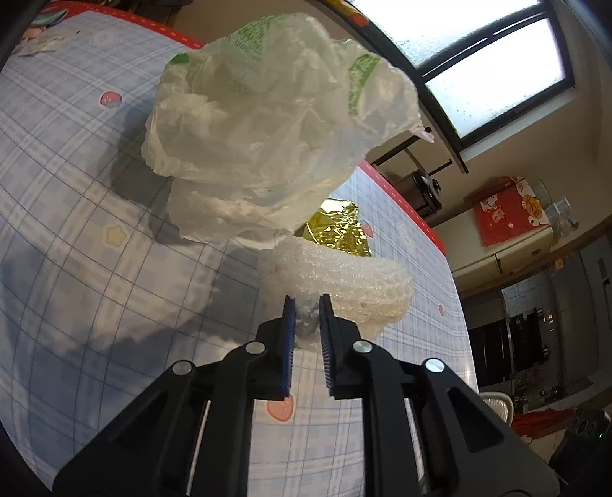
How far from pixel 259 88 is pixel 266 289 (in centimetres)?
10.9

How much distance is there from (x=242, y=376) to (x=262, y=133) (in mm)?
105

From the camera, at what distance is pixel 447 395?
53 millimetres

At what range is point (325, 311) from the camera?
104 millimetres

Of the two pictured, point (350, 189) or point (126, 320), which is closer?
point (126, 320)

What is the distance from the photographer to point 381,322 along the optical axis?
0.14m

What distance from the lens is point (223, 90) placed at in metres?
0.10

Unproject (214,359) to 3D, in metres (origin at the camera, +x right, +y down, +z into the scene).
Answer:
(-0.058, 0.073, 0.129)

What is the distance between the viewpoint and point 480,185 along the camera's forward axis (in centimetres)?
142.6

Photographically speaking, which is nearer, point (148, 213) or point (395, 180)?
point (148, 213)

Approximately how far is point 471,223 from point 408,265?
150.8 cm

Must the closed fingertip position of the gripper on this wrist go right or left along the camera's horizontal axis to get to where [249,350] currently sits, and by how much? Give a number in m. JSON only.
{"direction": "left", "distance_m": 0.019}

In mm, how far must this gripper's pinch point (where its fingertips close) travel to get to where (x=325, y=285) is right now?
17

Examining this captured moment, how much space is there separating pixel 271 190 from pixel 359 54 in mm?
138

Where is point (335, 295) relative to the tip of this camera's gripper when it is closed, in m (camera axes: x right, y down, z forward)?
(0.017, -0.007, 0.001)

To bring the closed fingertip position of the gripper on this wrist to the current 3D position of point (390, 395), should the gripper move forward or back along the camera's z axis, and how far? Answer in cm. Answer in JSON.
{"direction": "back", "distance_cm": 7.8}

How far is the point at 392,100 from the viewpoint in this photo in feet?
0.53

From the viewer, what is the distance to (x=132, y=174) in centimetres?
13.3

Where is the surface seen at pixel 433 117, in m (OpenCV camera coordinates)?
(0.721, -0.721, 1.046)

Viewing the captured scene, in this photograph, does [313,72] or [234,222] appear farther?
[234,222]

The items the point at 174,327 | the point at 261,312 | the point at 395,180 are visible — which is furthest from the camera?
the point at 395,180

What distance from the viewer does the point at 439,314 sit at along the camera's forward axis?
0.40 metres

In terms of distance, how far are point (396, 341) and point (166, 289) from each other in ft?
0.87

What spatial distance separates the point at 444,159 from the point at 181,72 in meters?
1.60

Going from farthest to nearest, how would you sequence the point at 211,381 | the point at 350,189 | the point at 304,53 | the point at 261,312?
the point at 350,189 > the point at 261,312 > the point at 304,53 > the point at 211,381

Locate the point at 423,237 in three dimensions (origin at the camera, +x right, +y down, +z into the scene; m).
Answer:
(0.265, -0.019, 0.489)

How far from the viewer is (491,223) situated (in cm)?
128.2
